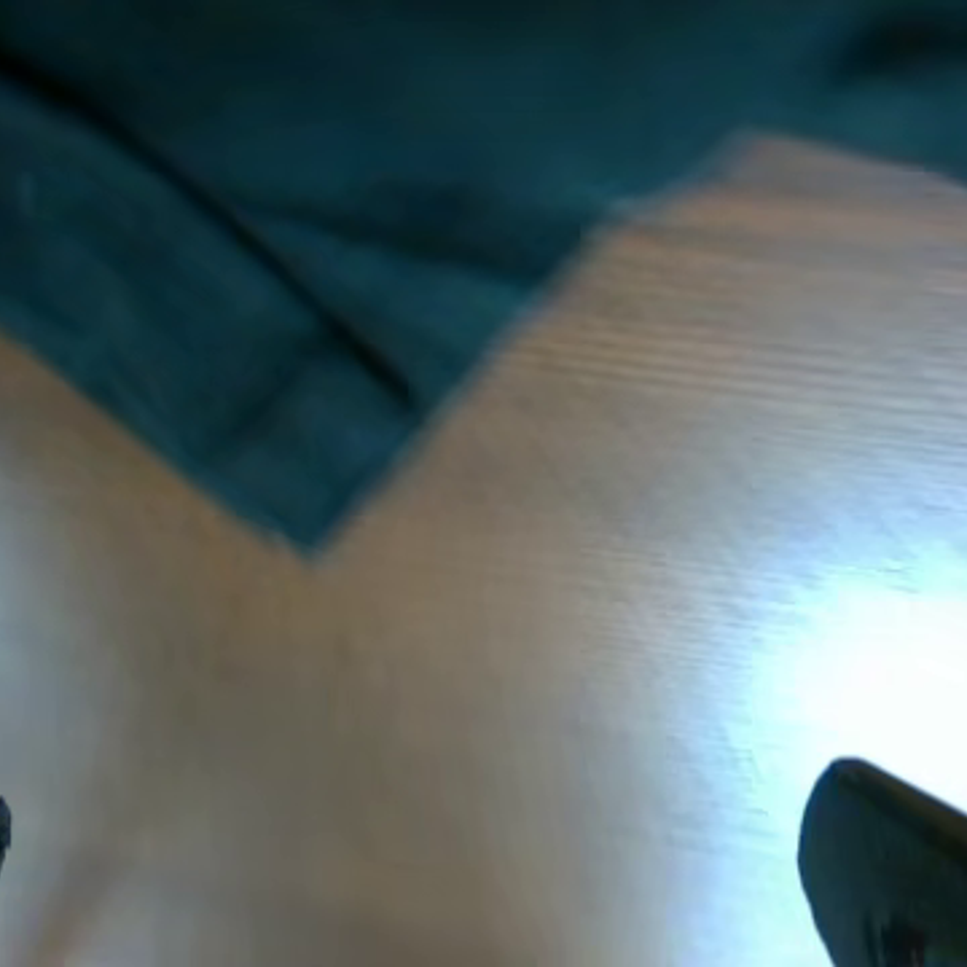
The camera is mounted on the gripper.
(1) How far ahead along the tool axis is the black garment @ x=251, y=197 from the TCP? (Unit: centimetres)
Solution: About 10 cm, forward only.
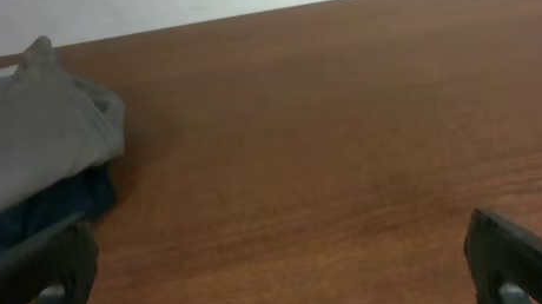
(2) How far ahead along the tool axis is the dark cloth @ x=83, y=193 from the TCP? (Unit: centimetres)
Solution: About 17 cm, forward only.
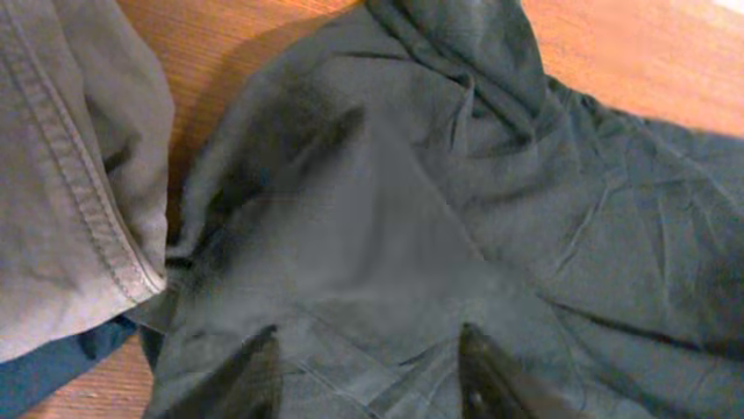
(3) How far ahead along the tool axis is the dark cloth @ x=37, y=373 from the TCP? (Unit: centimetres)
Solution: About 4 cm, forward only.
